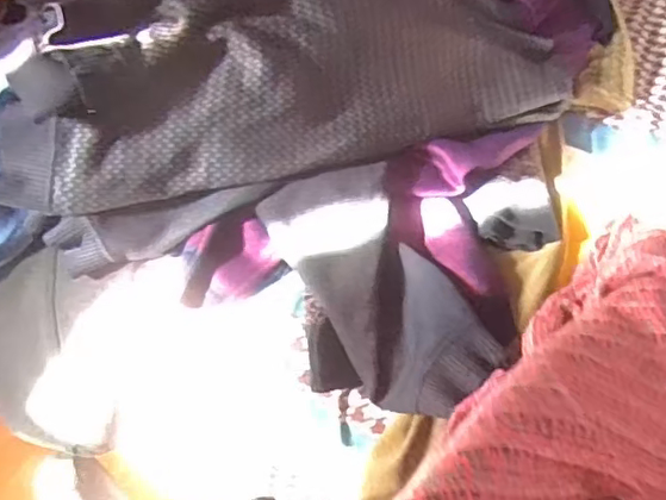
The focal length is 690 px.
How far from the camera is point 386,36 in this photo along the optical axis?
0.685m

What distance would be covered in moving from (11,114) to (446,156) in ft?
1.285

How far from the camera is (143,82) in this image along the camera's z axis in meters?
0.576

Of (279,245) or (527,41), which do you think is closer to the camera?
(279,245)

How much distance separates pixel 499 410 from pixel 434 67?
415 millimetres

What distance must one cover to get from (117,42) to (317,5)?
19.5cm

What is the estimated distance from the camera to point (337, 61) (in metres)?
0.645

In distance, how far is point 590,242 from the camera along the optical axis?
2.181 feet

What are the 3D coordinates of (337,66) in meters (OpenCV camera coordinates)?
(0.004, -0.173, 0.643)

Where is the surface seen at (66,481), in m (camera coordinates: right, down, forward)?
(-0.305, 0.265, 0.791)

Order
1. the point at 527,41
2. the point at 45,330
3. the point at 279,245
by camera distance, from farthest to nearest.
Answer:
the point at 527,41, the point at 45,330, the point at 279,245

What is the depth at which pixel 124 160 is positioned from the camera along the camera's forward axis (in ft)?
1.916

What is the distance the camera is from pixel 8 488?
1010 mm

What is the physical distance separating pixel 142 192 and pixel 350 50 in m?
0.239

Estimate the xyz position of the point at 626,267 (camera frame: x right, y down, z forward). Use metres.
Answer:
(0.245, 0.014, 0.580)

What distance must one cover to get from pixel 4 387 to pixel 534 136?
0.638 metres

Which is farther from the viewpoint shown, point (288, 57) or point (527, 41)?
point (527, 41)

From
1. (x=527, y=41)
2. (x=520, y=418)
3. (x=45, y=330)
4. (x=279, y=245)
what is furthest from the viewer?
(x=527, y=41)

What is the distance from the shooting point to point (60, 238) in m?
0.611

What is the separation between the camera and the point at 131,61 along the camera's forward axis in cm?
56.8

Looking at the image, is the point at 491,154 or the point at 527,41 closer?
the point at 491,154

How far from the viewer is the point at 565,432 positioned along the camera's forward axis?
405 mm

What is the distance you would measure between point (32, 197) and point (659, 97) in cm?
70.1
